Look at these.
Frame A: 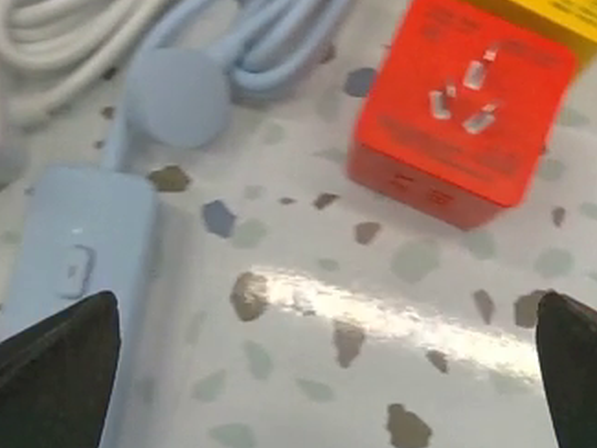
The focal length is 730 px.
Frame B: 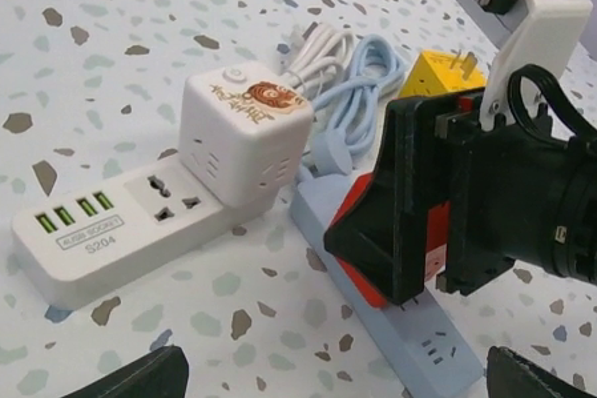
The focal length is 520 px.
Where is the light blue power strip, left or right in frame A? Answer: Left.
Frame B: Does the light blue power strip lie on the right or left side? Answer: Right.
